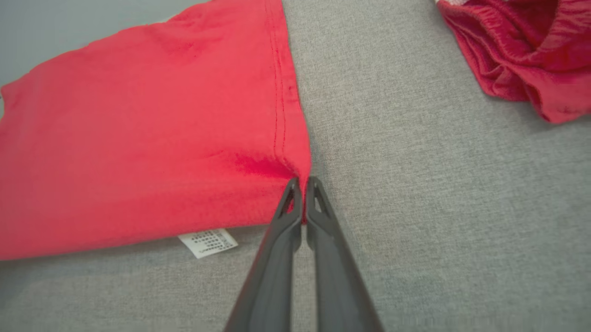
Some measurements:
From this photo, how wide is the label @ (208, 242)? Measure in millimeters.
16
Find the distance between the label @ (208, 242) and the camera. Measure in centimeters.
15.5
